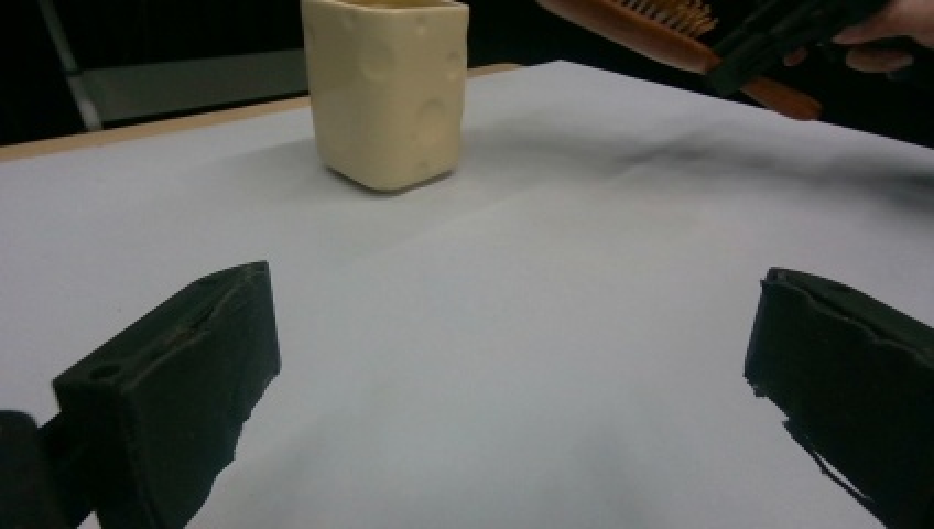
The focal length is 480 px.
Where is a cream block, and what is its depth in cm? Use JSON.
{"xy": [384, 47], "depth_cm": 26.4}
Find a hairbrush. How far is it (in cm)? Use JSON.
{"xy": [657, 27], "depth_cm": 32.1}
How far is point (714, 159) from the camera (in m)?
0.42
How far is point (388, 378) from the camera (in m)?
0.19
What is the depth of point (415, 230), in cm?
28.6
